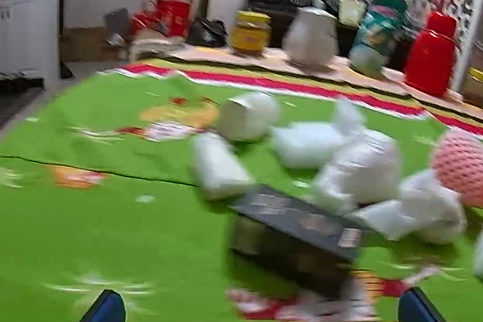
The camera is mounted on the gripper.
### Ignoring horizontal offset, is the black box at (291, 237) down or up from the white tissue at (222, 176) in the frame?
down

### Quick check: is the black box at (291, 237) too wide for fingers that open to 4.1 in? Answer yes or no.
No

